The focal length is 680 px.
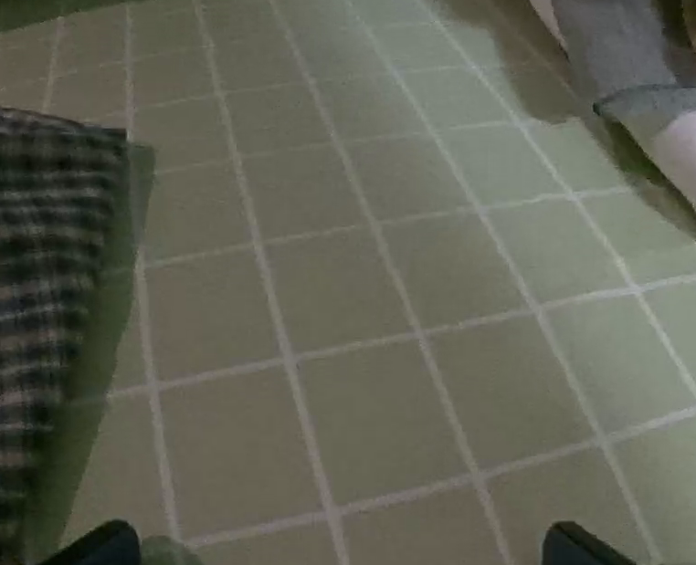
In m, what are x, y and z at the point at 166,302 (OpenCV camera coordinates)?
(-0.053, 0.005, 0.197)

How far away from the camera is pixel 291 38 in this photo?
306 millimetres

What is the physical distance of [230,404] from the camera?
0.570 ft

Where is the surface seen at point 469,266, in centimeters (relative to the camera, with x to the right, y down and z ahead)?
(3.8, -0.5, 21.1)

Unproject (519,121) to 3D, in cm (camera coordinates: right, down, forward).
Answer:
(6.9, -6.6, 26.7)

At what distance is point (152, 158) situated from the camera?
244 mm

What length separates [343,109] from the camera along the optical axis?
0.27m

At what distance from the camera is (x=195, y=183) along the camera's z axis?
0.23 metres

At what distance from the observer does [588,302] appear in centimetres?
20.3

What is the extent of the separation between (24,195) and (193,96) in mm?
94

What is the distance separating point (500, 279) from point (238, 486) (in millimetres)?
102

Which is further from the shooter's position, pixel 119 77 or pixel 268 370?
pixel 119 77

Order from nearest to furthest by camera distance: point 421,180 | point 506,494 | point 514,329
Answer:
point 506,494, point 514,329, point 421,180

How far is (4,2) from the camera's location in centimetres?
34.8

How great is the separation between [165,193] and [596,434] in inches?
6.28

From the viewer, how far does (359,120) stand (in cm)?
26.1

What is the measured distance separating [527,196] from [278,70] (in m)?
0.12

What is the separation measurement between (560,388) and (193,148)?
0.16 m

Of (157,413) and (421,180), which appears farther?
(421,180)

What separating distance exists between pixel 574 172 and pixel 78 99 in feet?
0.67

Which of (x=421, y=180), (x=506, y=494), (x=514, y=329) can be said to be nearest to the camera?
(x=506, y=494)

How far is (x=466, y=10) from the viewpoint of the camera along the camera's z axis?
335 millimetres
